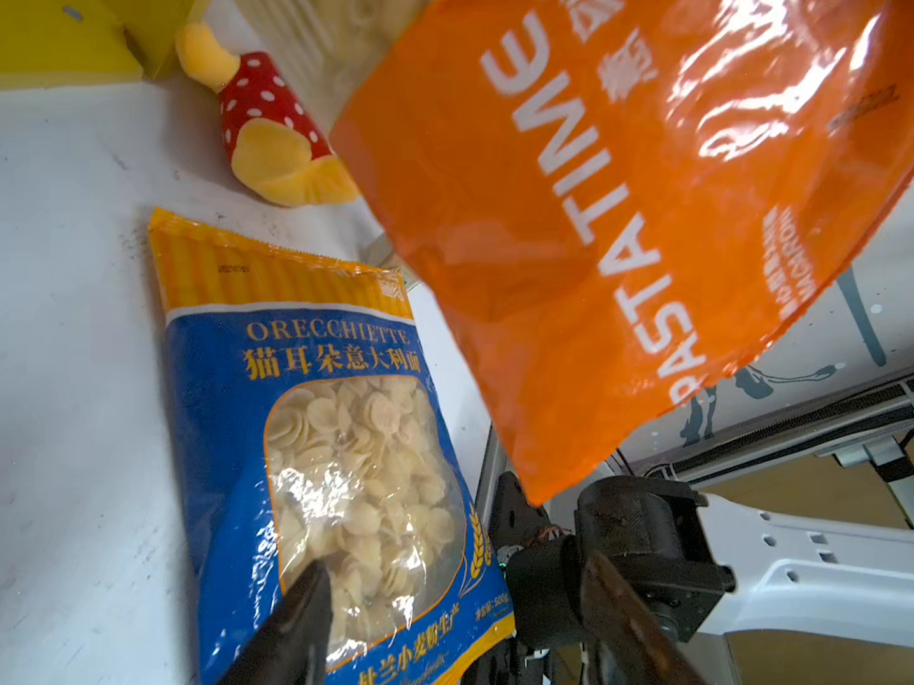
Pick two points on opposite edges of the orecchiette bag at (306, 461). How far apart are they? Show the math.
True span ~ 16.3 cm
Opposite edges: (183, 475), (451, 445)
Apparent span = sqrt((451 - 183)**2 + (475 - 445)**2) = 270 px
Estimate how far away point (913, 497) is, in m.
0.512
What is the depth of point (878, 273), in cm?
45.0
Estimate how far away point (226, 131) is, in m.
0.286
